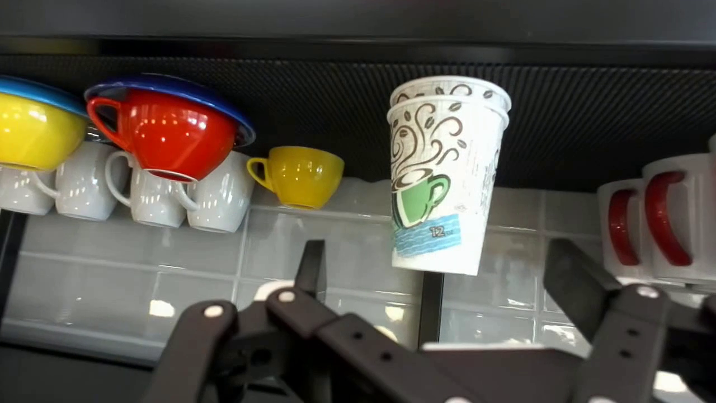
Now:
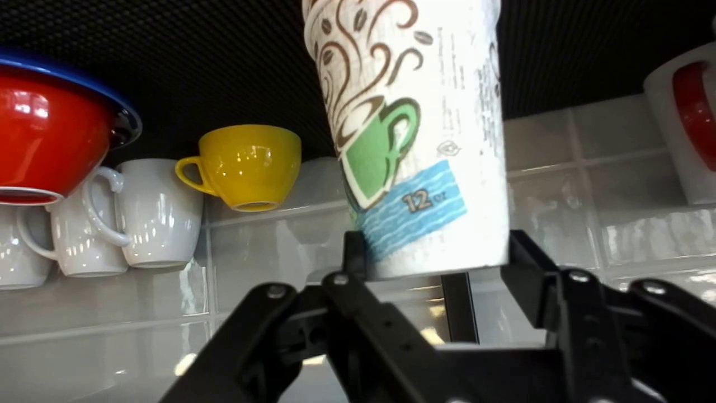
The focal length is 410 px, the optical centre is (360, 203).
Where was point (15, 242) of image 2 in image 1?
[94, 182]
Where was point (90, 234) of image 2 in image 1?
[162, 191]
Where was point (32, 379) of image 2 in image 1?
[75, 292]
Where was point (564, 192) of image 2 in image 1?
[527, 248]
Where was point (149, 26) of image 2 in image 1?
[290, 94]
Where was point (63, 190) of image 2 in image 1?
[198, 177]
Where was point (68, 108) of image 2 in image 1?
[217, 126]
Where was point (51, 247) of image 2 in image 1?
[127, 195]
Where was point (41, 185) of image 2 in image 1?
[187, 172]
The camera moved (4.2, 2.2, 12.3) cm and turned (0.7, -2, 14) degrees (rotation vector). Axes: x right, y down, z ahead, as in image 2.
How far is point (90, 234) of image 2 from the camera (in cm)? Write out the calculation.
In image 1: (162, 191)
Lens distortion: small
With the camera's turn undone = (162, 191) rotated by (-0.7, 2, -14) degrees = (183, 242)
Shift in x = 183 - 90 = 93 px
Pixels from centre = 183 - 360 = -177 px
Depth = (focal length × move right - pixels from centre × move ahead) / shift = (410 × 4.2 - (-177) × 12.3) / 93 = (1722 - (-2177.1)) / 93 = 3899.1 / 93 = 41.9 cm
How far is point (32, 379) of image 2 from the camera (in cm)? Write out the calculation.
In image 1: (75, 292)
Lens distortion: small
With the camera's turn undone = (75, 292) rotated by (-0.7, 2, -14) degrees = (124, 359)
Shift in x = 124 - 32 = 92 px
Pixels from centre = 124 - 360 = -236 px
Depth = (focal length × move right - pixels from centre × move ahead) / shift = (410 × 4.2 - (-236) × 12.3) / 92 = (1722 - (-2902.8)) / 92 = 4624.8 / 92 = 50.3 cm
